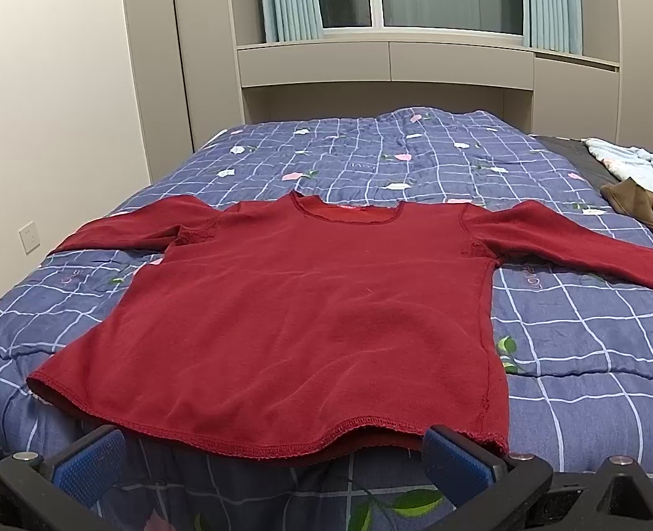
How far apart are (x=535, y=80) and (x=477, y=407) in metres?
2.014

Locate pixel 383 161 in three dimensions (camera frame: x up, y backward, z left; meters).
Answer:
(0.234, -1.014, -0.130)

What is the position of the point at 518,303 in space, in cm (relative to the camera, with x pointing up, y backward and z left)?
(-3.2, -42.5, -18.9)

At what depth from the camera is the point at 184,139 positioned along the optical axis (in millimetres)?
2134

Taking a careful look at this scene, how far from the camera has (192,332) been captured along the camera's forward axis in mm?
392

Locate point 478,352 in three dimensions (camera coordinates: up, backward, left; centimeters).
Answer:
(-5.8, -30.5, -10.7)

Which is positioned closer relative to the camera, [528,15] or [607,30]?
[607,30]

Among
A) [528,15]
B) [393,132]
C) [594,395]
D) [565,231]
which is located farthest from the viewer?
[528,15]

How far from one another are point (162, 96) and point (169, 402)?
6.823ft

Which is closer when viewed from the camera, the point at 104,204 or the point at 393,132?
the point at 393,132

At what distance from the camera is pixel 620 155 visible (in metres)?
1.204

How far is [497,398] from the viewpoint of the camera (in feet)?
0.839

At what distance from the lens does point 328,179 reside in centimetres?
88.2

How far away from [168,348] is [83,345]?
8.5 cm

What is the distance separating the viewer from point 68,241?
0.667 metres

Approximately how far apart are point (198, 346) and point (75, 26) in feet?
5.954

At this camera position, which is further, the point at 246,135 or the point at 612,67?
the point at 612,67

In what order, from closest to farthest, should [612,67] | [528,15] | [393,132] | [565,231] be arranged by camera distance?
[565,231] < [393,132] < [612,67] < [528,15]

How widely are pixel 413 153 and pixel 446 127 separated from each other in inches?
12.88

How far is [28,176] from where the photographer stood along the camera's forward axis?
4.434 ft

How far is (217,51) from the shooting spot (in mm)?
1933

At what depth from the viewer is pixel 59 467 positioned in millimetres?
82

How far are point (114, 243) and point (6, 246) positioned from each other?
97.4cm
